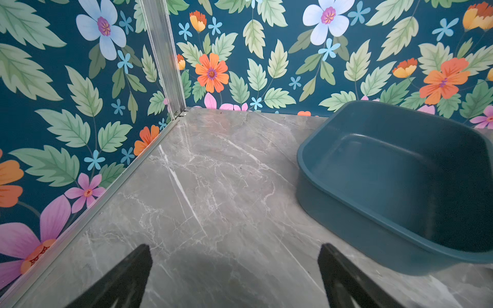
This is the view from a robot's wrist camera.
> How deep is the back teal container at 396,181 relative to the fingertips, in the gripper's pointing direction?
Approximately 13.8 cm.
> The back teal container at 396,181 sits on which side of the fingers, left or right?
right
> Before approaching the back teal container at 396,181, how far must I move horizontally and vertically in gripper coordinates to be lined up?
Right: 22.7 cm; down: 5.2 cm.
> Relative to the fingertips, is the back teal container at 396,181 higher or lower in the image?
Higher.
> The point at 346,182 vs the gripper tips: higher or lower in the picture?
Higher.
